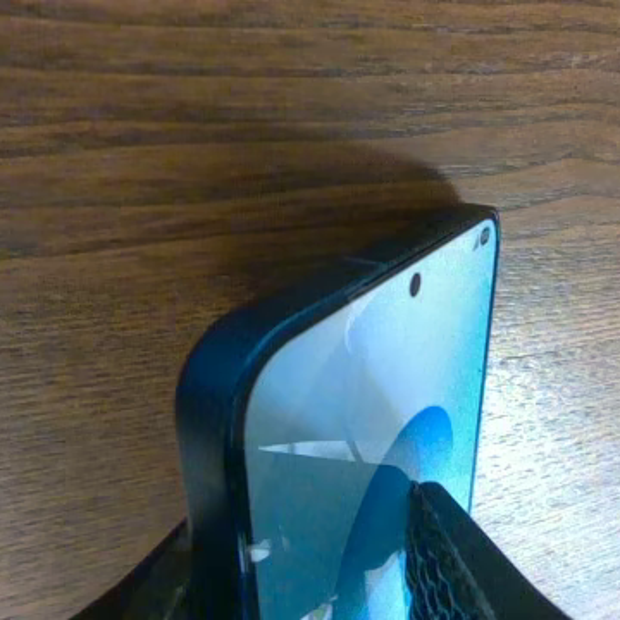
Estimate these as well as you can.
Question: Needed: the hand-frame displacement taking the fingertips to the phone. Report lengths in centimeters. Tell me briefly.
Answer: I'd say 0.0 cm to the left, 3.4 cm up and 1.3 cm back.

